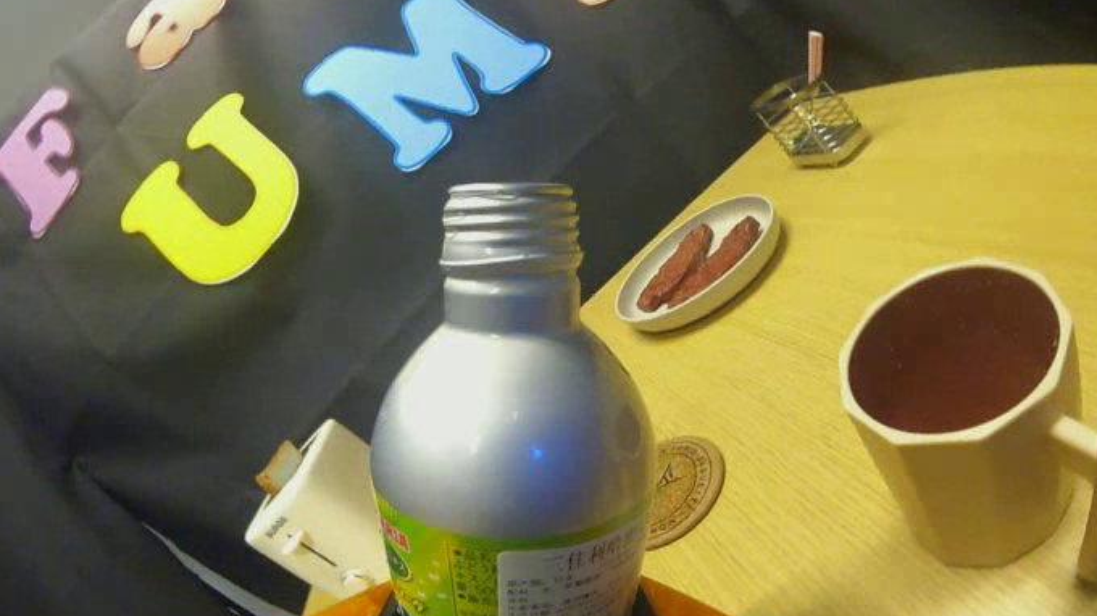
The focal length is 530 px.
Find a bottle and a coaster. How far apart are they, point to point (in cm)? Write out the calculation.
Bottle: pixel (513, 434), depth: about 8.8 cm
Coaster: pixel (692, 462), depth: about 32.2 cm
Offset across the image: about 12.2 cm
Depth offset = 32.2 - 8.8 = 23.4 cm
Total distance = sqrt(offset across the image^2 + depth offset^2) = sqrt(12.2^2 + 23.4^2) = 26.4 cm
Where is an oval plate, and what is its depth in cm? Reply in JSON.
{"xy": [657, 321], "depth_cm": 48.2}
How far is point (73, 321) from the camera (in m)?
0.667
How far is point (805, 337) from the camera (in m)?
0.336
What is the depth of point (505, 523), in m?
0.087
